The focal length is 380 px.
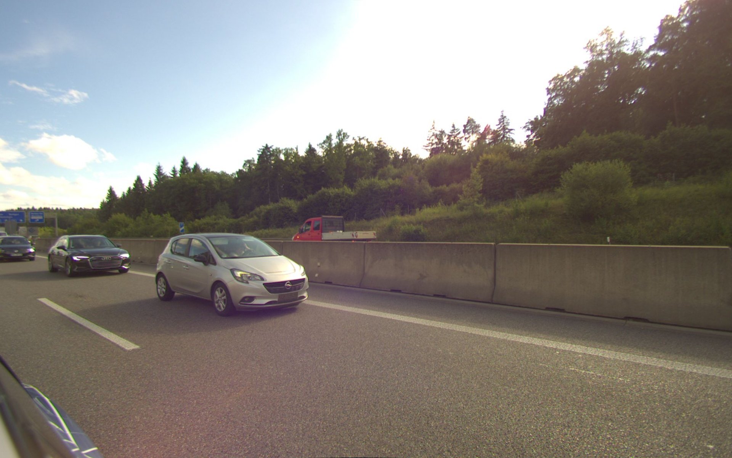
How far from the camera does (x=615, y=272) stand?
20.7 feet

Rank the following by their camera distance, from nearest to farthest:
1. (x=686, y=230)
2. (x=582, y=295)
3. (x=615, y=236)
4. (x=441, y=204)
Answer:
(x=582, y=295)
(x=686, y=230)
(x=615, y=236)
(x=441, y=204)

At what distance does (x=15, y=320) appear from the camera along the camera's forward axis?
22.2ft

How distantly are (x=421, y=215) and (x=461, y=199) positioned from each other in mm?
4227

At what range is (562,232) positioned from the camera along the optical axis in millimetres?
26608

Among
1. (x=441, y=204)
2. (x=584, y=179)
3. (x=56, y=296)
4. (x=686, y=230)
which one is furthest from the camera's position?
(x=441, y=204)

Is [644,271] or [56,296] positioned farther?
[56,296]

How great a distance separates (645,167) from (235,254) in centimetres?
3463

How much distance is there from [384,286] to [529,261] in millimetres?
3457

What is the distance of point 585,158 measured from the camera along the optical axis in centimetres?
3403

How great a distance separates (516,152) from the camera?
61124 millimetres

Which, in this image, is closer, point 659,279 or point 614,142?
point 659,279

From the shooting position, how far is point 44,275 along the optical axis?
14948mm

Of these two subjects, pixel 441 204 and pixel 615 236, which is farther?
pixel 441 204

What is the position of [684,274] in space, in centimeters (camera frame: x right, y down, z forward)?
(489, 68, 574)

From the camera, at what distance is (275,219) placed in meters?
59.0

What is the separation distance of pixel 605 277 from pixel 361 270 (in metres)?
5.41

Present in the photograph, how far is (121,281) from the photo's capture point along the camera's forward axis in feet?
40.9

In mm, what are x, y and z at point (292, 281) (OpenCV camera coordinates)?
(-1268, 984, 7172)

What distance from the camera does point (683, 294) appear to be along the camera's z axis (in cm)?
574

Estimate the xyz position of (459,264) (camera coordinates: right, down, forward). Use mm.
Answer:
(2118, 764, 8127)

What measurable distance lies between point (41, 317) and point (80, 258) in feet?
24.9

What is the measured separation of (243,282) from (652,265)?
21.9ft
